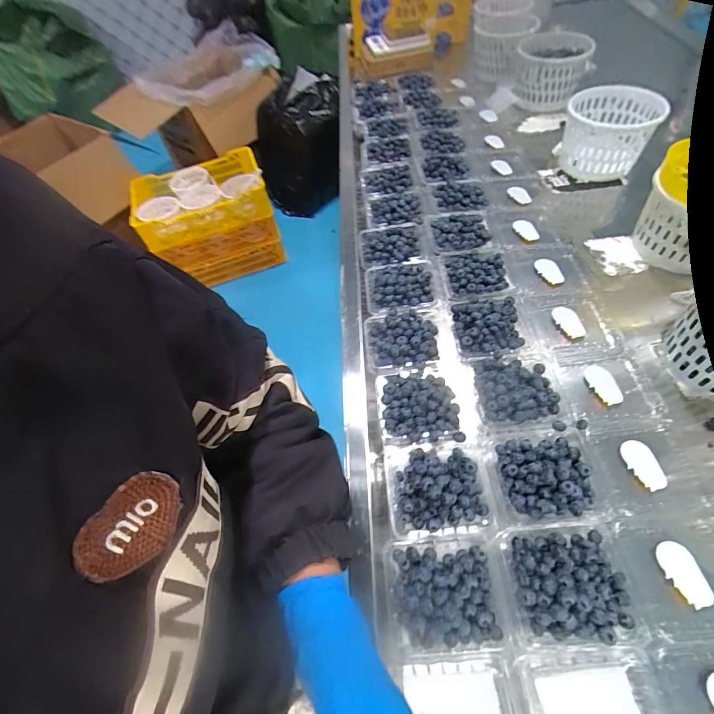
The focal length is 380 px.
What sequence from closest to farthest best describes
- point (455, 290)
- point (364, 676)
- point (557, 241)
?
point (364, 676) < point (455, 290) < point (557, 241)

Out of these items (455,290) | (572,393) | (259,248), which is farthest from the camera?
(259,248)

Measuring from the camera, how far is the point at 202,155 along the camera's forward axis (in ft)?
7.453

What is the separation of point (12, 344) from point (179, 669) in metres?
0.144

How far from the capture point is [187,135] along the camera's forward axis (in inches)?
86.30

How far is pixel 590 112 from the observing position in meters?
0.903

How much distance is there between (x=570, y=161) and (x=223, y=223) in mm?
1509

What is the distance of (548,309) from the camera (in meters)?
0.649

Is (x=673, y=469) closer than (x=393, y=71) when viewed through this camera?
Yes

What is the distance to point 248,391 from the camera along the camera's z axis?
279 mm

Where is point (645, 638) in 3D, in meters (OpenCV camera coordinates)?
(0.291, 0.284, 0.385)

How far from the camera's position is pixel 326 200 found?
88.69 inches

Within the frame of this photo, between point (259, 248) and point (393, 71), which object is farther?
point (259, 248)

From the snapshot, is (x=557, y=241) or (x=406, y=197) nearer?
(x=557, y=241)

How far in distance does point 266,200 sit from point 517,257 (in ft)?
4.506

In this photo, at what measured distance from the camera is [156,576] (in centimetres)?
16.1

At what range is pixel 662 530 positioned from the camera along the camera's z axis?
453mm

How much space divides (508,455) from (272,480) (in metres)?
0.328

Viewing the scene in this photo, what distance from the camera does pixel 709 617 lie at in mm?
403

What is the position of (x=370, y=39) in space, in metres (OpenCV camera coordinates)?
(0.052, -1.185, 1.415)

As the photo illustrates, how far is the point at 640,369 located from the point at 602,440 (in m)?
0.156

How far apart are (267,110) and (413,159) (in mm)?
1488

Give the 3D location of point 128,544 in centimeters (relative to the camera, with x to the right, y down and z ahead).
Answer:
(-9.1, 7.5, 15.2)
